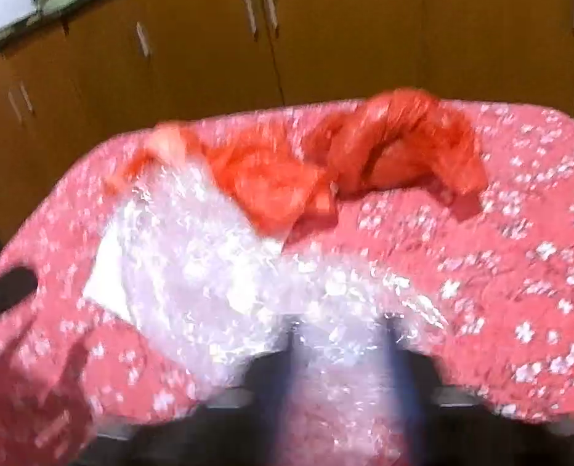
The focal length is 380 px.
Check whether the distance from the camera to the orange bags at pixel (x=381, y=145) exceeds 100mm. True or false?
True

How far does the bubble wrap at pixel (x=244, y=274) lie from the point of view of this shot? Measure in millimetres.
Around 125mm.

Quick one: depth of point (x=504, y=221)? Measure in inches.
Roughly 7.6in.

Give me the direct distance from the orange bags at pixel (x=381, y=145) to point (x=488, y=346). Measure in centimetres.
It comes to 13.1cm.

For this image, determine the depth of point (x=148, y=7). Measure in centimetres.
Somewhere near 89.6cm.

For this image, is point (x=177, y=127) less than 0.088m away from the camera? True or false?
False

